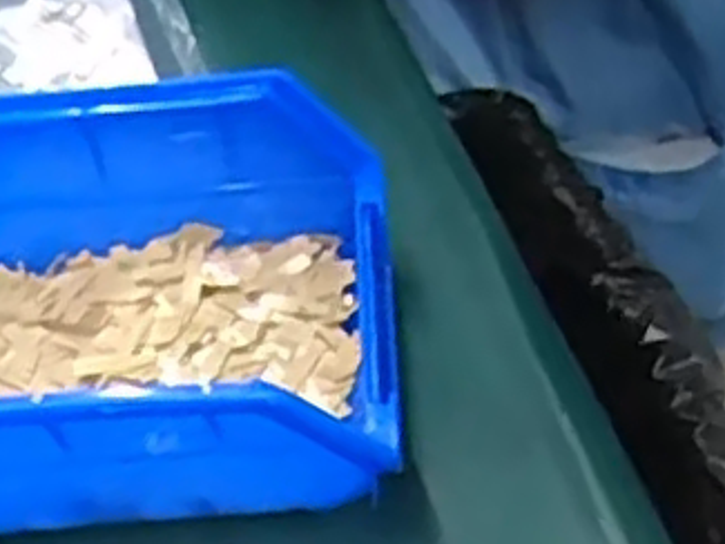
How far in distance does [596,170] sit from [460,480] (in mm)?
331

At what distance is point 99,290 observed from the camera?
1.267ft

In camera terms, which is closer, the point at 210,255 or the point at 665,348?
the point at 210,255

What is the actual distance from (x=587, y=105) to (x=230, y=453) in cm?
40.5

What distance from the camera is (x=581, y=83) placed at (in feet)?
2.16

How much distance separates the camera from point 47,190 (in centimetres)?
38.3

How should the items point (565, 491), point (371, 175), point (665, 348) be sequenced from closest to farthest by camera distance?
point (565, 491)
point (371, 175)
point (665, 348)

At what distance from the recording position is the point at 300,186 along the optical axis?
383mm

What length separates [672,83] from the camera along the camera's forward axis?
0.65 meters

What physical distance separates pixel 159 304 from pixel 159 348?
1.4 cm

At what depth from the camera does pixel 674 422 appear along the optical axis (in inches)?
20.68

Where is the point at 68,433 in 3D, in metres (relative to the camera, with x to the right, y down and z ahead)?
(-0.069, 0.038, 0.308)

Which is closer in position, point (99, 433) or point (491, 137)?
point (99, 433)

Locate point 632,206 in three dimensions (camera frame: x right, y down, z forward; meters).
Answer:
(0.140, -0.034, 0.669)

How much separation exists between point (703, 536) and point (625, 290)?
0.374 feet

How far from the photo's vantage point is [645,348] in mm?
551

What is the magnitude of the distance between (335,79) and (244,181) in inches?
3.61

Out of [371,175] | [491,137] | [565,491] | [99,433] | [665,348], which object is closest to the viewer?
[99,433]

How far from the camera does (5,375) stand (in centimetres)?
37.9

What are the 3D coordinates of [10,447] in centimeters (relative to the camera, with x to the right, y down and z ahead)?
(-8.3, 4.1, 31.2)

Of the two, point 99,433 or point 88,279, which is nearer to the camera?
point 99,433

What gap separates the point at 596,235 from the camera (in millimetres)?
596
